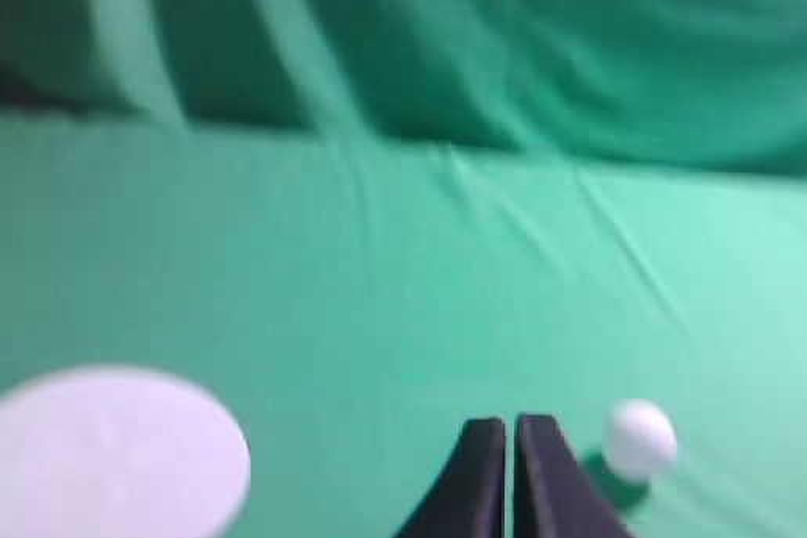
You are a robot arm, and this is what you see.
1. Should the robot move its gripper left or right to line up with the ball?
right
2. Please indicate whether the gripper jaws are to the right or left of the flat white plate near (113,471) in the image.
right
